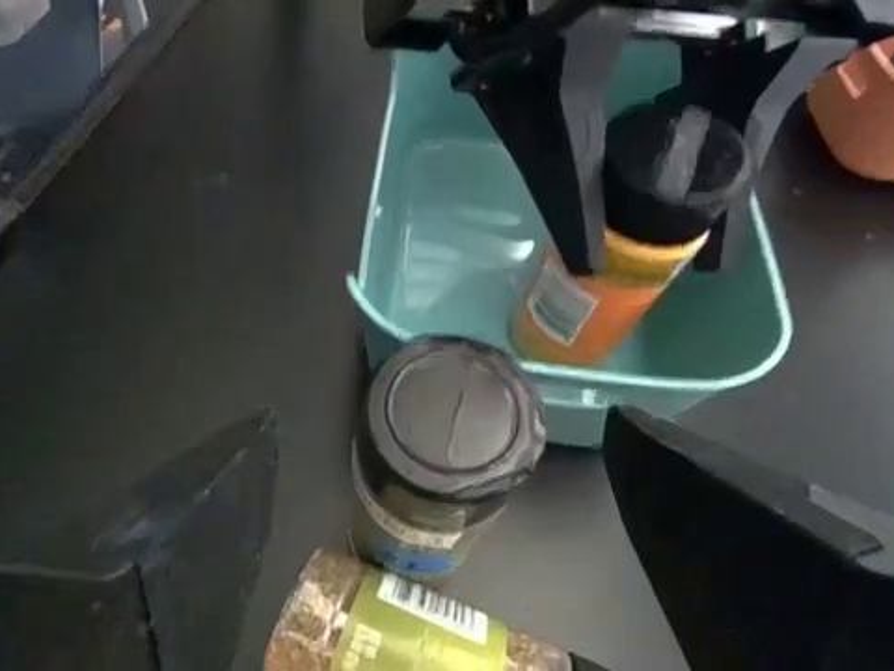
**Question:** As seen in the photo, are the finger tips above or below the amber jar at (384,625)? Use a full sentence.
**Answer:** In the photo, the finger tips are above the amber jar at (384,625).

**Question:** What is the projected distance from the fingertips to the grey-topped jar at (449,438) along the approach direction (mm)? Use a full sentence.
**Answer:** The along-axis distance from the fingertips to the grey-topped jar at (449,438) works out to 26 mm.

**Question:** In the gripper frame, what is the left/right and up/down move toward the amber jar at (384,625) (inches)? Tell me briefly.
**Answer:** It's 0.4 in to the left and 3.2 in down.

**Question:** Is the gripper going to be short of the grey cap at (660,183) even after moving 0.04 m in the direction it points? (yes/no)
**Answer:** yes

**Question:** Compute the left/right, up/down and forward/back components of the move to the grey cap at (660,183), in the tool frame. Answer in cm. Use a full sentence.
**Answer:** You'd move 7.2 cm to the right, 3.4 cm up and 8.9 cm forward.

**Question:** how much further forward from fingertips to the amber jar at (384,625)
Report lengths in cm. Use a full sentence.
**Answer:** Along the gripper's pointing direction, the amber jar at (384,625) lies ahead of the fingertips by 3.6 cm.

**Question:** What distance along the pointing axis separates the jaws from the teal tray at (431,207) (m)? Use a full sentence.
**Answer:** The approach-axis offset between the TCP and the teal tray at (431,207) is 0.227 m.

